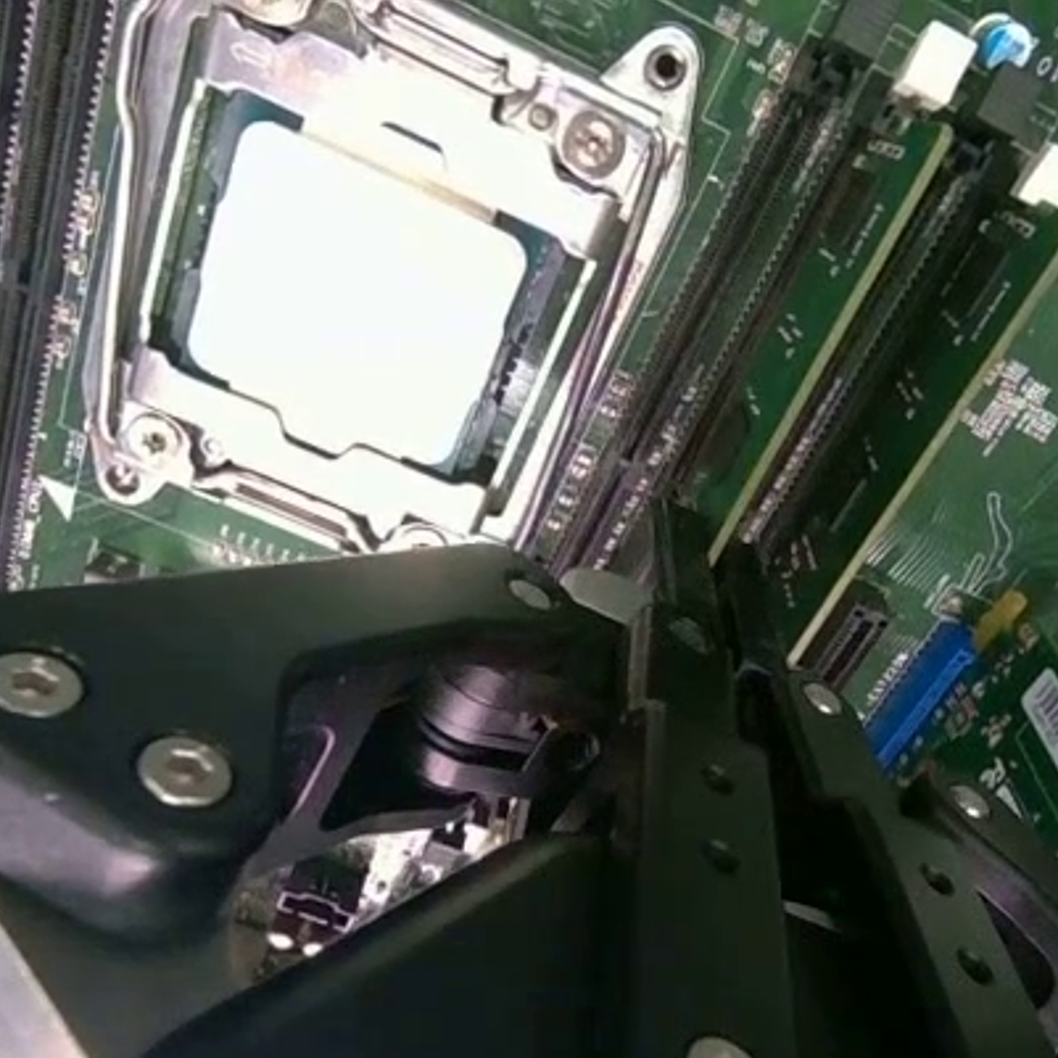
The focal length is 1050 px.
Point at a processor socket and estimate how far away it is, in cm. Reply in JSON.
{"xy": [391, 251], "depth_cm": 14.9}
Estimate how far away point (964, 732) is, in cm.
17.1
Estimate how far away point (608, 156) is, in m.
0.144
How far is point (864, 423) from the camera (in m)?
0.160
